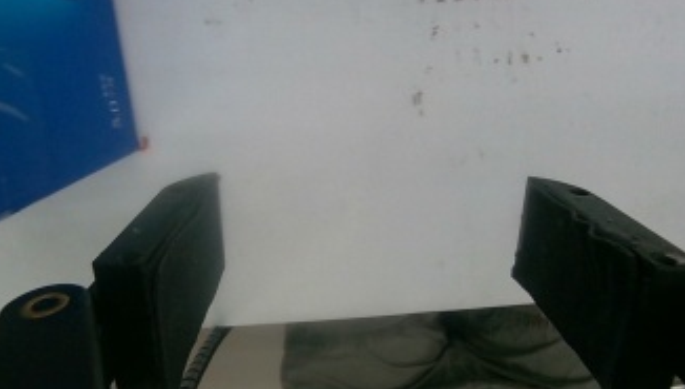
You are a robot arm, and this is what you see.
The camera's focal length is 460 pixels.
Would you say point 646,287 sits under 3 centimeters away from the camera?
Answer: no
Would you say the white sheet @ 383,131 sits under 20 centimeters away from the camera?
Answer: no
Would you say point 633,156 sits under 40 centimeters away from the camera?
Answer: yes
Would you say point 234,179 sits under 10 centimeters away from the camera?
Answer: no
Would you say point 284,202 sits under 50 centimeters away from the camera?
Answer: yes
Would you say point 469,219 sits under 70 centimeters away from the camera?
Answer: yes
